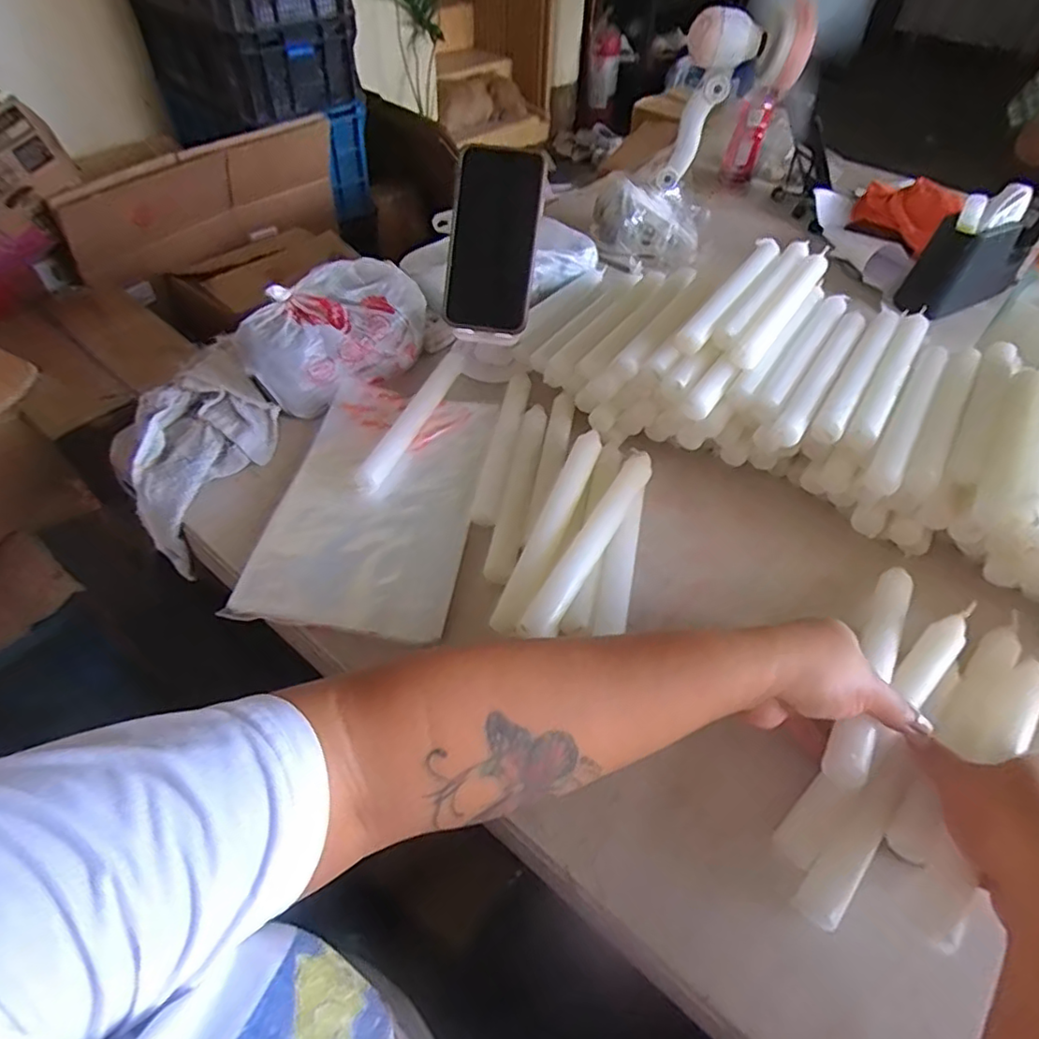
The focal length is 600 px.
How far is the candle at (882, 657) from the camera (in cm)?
39.0
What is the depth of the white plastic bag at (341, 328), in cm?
57.7
